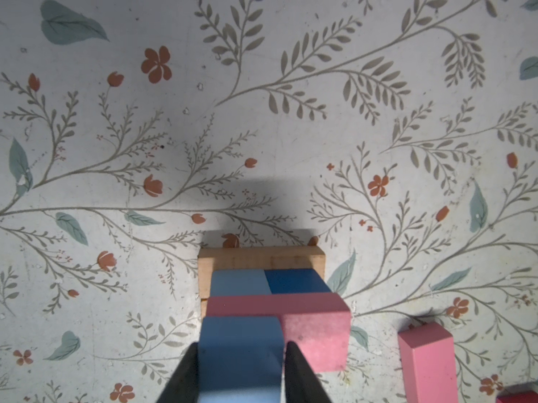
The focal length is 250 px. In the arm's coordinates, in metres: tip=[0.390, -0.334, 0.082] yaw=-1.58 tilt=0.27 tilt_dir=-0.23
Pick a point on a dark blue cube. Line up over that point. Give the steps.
Dark blue cube: pixel (297, 282)
Spot straight below the gripper: (240, 358)
Error right in the image ≈ 0.032 m
Error up in the image ≈ 0.012 m
Image right, in the arm's axes = (cos(yaw), sin(yaw)) = (cos(-1.58), sin(-1.58)) = (-0.009, -1.000)
Image up, in the arm's axes = (-sin(yaw), cos(yaw)) = (1.000, -0.009)
Move = error right · image right + error up · image up = 0.032 · (-0.009, -1.000) + 0.012 · (1.000, -0.009) = (0.012, -0.032) m
Target = tip + move = (0.390, -0.334) + (0.012, -0.032) = (0.402, -0.366) m
Length of the move = √(0.012² + (-0.032)²) = 0.034 m
Already lined up (within 0.02 m)? 0.034 ≥ 0.02, so no
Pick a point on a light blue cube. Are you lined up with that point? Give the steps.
Light blue cube: pixel (238, 284)
Spot straight below the gripper: (240, 358)
Error right in the image ≈ 0.001 m
Error up in the image ≈ 0.013 m
Image right, in the arm's axes = (cos(yaw), sin(yaw)) = (cos(-1.58), sin(-1.58)) = (-0.009, -1.000)
Image up, in the arm's axes = (-sin(yaw), cos(yaw)) = (1.000, -0.009)
Move = error right · image right + error up · image up = 0.001 · (-0.009, -1.000) + 0.013 · (1.000, -0.009) = (0.013, -0.001) m
Target = tip + move = (0.390, -0.334) + (0.013, -0.001) = (0.403, -0.335) m
Length of the move = √(0.013² + (-0.001)²) = 0.013 m
Lined up (within 0.02 m)? 0.013 < 0.02, so yes
